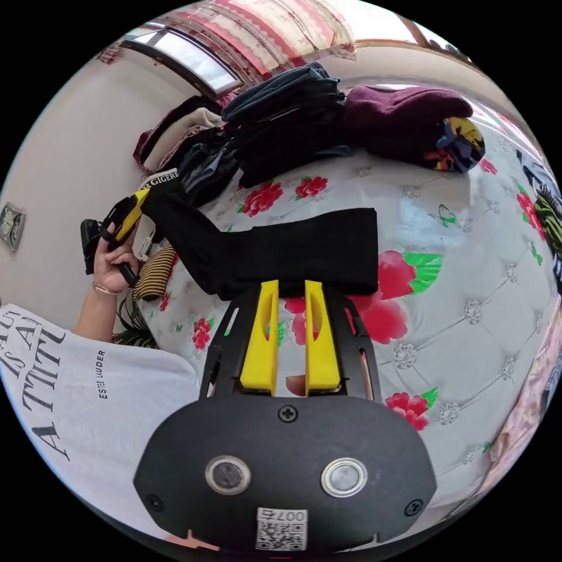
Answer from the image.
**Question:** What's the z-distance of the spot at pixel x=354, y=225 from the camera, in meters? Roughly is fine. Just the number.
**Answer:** 0.27

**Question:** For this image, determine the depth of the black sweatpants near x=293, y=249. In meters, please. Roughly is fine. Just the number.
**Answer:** 0.32

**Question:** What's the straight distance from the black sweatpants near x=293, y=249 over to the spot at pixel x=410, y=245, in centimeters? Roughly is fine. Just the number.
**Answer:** 22

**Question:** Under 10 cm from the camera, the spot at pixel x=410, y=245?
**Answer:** Nope.

